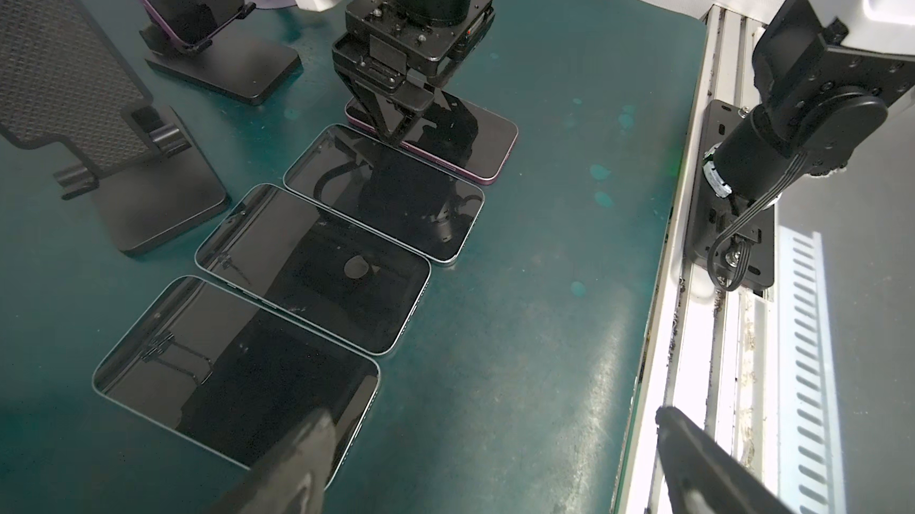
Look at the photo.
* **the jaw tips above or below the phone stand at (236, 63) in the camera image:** below
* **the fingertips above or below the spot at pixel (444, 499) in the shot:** above
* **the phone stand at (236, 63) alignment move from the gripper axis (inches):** left by 9.1; up by 2.6
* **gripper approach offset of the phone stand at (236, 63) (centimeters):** 29.7
